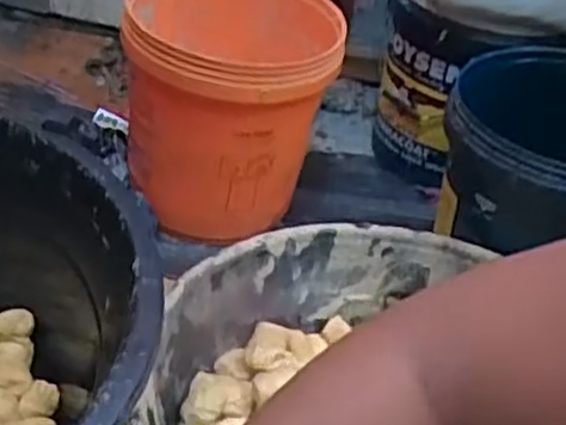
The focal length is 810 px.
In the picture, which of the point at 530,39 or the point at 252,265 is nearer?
the point at 252,265

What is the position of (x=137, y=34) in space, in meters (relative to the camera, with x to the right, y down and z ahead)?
(-0.186, -0.229, 1.034)

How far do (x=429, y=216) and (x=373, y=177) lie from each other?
0.389 feet

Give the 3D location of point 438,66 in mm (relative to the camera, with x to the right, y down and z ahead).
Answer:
(230, -217, 1223)

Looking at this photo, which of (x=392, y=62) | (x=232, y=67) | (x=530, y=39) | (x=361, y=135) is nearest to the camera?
(x=232, y=67)

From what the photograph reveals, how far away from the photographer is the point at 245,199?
1162 mm

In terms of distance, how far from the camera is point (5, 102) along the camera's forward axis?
1418 millimetres

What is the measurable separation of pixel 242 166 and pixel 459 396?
2.772ft

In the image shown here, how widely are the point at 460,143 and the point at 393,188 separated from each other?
0.375 metres

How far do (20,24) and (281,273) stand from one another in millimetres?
879

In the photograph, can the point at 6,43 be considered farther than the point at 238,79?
Yes

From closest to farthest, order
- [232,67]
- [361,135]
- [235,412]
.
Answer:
[235,412]
[232,67]
[361,135]

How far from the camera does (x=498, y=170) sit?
95.3 centimetres

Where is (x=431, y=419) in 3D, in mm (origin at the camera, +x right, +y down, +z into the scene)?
(50, 70, 278)

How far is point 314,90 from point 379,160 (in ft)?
1.283

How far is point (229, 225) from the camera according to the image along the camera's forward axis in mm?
1205

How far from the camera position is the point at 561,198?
93.0 cm

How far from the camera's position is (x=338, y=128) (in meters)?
1.478

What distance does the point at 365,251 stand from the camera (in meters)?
1.028

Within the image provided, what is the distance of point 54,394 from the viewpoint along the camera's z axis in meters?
0.902

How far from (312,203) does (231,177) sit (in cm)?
25.4

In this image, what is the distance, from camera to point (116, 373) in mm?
641

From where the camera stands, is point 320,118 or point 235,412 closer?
point 235,412
